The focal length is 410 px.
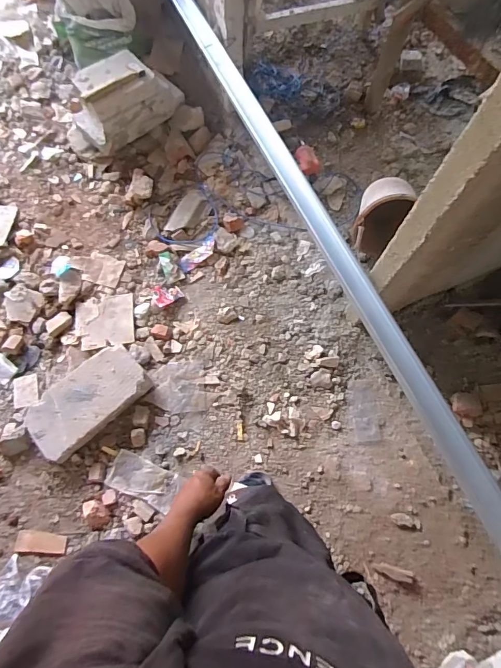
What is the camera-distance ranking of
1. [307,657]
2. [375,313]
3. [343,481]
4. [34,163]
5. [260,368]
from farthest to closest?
[34,163], [260,368], [343,481], [375,313], [307,657]

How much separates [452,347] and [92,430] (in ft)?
4.069

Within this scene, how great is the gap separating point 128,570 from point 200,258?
129.6 cm

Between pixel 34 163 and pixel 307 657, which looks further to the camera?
pixel 34 163

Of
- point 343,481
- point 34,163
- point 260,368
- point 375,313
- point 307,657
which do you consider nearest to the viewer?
point 307,657

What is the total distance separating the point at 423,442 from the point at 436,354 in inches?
12.34

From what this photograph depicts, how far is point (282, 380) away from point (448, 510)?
0.630 m

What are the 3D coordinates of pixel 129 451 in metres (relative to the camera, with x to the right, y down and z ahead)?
(-0.386, 0.369, 1.371)

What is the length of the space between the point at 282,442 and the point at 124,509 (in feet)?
1.729

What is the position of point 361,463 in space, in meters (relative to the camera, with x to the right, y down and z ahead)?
(0.352, 0.405, 1.341)

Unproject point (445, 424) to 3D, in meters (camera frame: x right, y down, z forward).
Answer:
(0.491, 0.222, 1.048)

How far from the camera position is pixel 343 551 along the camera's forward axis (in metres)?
1.259

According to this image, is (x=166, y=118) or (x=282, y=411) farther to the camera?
(x=166, y=118)

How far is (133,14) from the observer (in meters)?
1.675

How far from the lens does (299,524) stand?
77.7 cm

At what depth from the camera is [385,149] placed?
170.7cm

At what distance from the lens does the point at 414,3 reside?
128.3 cm

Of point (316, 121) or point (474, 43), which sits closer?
point (474, 43)

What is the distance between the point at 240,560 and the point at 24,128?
6.180 feet

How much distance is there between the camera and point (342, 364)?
4.699 feet

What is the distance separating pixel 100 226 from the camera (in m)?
1.627

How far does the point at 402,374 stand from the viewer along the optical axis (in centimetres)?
109.4

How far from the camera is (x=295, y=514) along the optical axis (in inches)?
31.19
